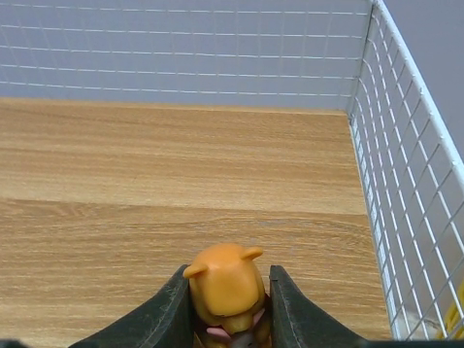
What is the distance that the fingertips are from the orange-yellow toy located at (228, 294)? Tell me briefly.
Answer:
approx 35 mm
